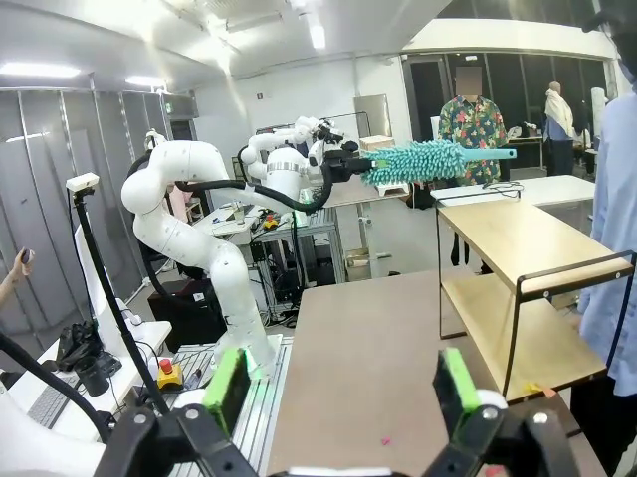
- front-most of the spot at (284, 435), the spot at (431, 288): The spot at (284, 435).
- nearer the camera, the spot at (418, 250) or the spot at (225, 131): The spot at (418, 250).
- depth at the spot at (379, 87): 4.63 metres.
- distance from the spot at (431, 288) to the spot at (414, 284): 0.07 metres.
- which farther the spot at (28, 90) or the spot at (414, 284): The spot at (28, 90).
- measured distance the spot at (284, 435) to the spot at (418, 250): 2.15 metres.
